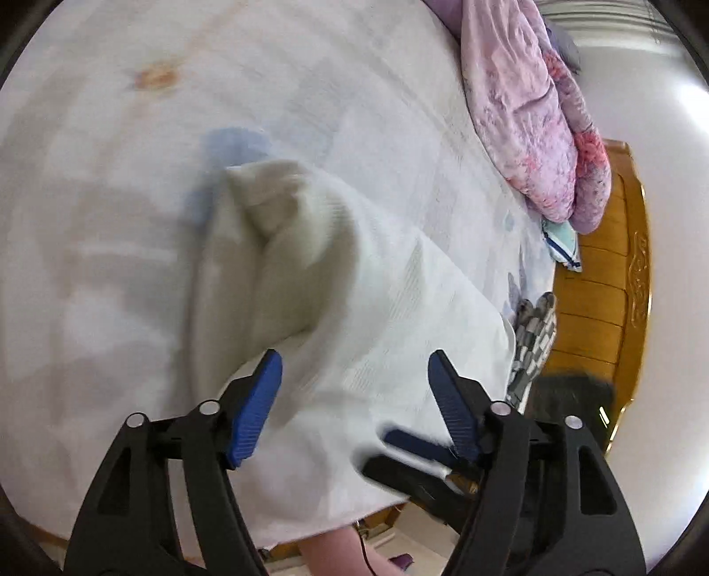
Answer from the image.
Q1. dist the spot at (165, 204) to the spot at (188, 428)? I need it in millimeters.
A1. approximately 134 millimeters

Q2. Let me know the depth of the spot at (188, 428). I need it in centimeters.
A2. approximately 6.1 centimeters

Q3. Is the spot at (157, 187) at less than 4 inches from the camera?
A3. nope

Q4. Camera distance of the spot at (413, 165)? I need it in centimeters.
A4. approximately 28.3 centimeters

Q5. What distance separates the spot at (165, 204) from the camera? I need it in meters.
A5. approximately 0.133 meters

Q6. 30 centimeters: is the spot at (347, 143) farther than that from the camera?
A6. nope

